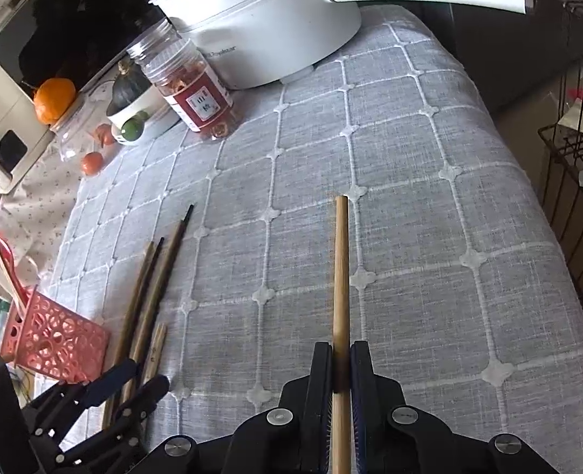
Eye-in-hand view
(1) Can you see whether the surface at (402,384) or the surface at (465,137) is farther from the camera?
Solution: the surface at (465,137)
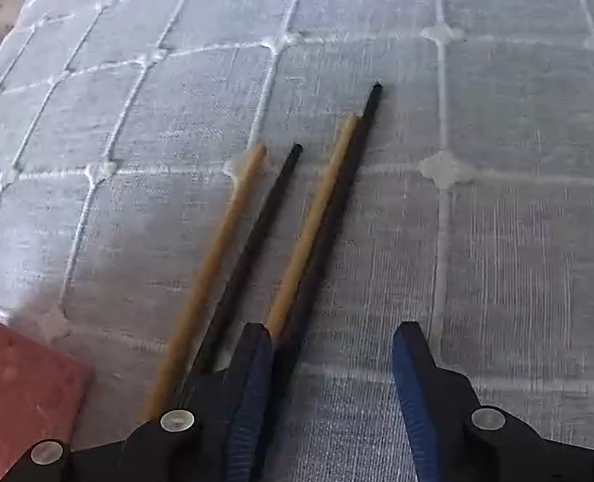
(2) Can you see whether the surface at (389,86) or the surface at (371,326) is farther from the camera?
Solution: the surface at (389,86)
